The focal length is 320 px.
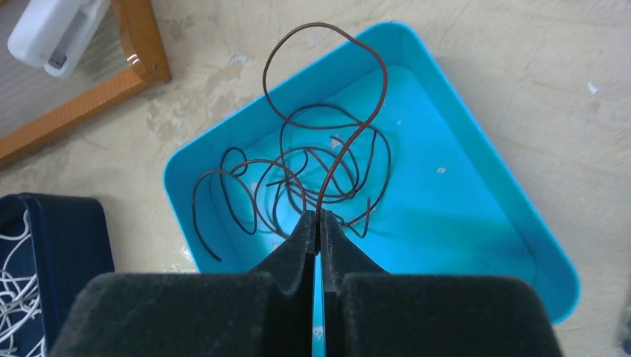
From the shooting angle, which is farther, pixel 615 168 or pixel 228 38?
pixel 228 38

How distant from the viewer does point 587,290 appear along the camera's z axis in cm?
19.6

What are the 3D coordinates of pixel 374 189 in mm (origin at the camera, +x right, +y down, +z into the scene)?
(38, 4, 233)

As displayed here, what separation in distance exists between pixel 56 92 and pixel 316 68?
28.7cm

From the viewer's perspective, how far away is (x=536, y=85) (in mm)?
216

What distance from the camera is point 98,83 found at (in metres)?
0.301

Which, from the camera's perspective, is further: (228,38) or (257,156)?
(228,38)

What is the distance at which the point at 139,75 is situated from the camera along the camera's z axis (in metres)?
0.258

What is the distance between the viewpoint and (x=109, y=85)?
0.899 feet

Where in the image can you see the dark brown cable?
[328, 159]

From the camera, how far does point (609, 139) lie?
203 millimetres

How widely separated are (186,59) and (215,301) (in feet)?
0.999

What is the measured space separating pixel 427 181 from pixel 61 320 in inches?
10.90

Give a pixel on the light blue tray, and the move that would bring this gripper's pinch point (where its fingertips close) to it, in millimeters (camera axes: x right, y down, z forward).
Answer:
[476,246], offset (104, 26, 63)

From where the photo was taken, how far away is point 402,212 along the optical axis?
226 millimetres

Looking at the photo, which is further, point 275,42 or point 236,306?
point 275,42

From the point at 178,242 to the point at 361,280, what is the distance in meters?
0.269

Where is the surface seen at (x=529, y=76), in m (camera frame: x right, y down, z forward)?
(0.142, -0.073, 0.218)

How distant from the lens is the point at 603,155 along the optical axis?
0.202 meters
